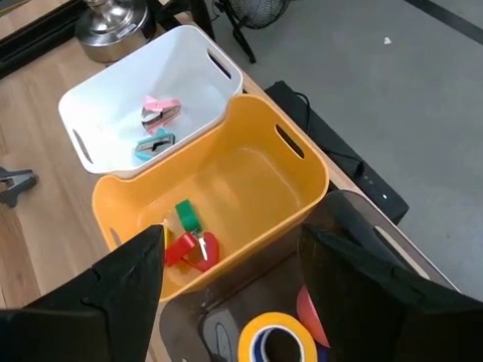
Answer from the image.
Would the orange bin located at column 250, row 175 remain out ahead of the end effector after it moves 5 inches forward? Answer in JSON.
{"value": true}

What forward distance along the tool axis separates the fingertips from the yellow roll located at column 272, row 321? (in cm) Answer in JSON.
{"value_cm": 10.7}

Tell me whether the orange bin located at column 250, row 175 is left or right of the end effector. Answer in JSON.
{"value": "right"}

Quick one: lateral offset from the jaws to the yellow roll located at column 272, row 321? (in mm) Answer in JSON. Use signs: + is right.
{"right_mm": 43}

